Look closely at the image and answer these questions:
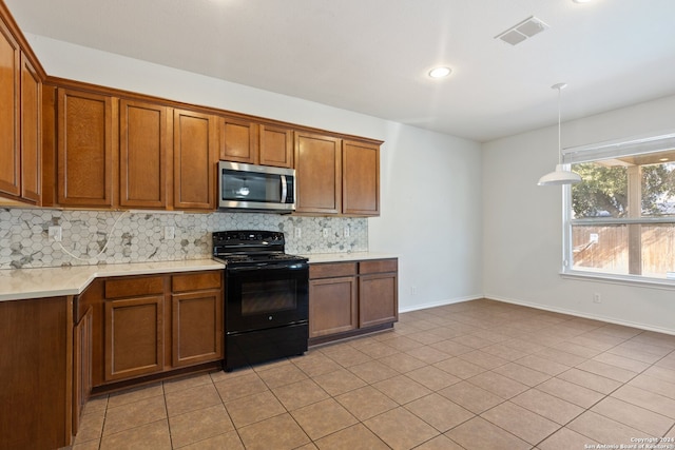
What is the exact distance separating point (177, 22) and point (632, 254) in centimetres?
544

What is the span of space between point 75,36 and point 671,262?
20.7 ft

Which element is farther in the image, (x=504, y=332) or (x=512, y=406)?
(x=504, y=332)

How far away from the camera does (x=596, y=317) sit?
430cm

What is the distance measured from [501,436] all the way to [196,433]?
178 centimetres

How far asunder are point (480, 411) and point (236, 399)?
1660 millimetres

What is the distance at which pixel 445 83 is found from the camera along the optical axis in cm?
340

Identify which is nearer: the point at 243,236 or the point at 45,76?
the point at 45,76

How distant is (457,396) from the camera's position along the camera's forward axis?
7.73 feet

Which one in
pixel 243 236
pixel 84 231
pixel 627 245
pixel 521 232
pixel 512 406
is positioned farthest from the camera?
pixel 521 232

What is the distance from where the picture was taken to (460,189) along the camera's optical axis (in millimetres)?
5473

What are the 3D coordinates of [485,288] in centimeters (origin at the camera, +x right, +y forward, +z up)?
(258, 571, -110)

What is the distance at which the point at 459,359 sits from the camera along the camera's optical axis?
301 cm

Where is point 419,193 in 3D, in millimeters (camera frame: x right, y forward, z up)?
(1227, 4922, 475)

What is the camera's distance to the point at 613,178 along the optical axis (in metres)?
4.25

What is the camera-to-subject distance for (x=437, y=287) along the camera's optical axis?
511 centimetres

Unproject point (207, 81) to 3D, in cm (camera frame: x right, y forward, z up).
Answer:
(-129, 325, 142)

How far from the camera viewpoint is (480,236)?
5750 millimetres

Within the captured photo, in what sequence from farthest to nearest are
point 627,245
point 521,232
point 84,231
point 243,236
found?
point 521,232
point 627,245
point 243,236
point 84,231

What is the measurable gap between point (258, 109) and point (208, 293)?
2.01m

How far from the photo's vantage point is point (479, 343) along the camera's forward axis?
11.3 ft

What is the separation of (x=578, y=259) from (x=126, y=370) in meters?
5.41

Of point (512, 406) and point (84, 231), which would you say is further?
point (84, 231)
